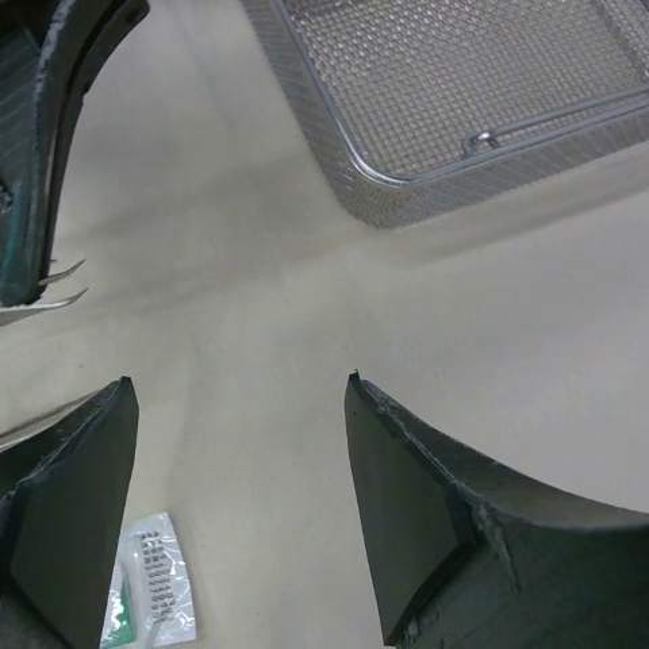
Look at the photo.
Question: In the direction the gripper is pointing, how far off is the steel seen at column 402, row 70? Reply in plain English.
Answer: It's 27.6 cm.

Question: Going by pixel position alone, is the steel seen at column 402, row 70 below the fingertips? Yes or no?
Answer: No.

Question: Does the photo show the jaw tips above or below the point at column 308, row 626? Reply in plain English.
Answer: The jaw tips appear above the point at column 308, row 626 in the photo.

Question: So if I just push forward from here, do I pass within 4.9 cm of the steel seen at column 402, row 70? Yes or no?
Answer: No.

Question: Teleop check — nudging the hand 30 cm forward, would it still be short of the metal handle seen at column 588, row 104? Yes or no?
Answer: No.

